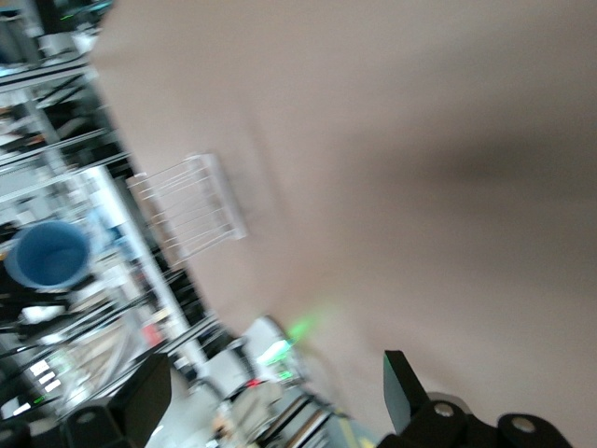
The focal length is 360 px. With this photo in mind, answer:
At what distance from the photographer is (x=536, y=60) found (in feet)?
0.958

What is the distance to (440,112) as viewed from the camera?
0.376 metres

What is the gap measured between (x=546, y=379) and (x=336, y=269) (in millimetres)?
349

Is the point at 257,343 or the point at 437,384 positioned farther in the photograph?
the point at 257,343

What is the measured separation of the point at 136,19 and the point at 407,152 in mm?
761

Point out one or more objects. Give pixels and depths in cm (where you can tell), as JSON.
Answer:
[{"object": "cup", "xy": [49, 255]}, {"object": "rack", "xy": [187, 208], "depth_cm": 95.8}]

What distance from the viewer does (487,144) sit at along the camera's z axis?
0.353 m

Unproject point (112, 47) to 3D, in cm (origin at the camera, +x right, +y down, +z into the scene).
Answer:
(-55.0, -52.0, 104.2)

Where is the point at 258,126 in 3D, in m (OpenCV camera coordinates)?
(-0.075, -0.177, 0.646)

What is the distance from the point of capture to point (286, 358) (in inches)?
41.56

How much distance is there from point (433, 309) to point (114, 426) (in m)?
0.489

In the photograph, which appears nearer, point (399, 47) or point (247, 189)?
point (399, 47)

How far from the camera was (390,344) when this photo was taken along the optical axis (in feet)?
2.119

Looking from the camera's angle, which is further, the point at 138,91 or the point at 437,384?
the point at 138,91

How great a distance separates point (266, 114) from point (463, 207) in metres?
0.359

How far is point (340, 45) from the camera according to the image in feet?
1.417

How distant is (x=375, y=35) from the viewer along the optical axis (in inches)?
15.42

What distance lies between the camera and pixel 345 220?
0.579 meters
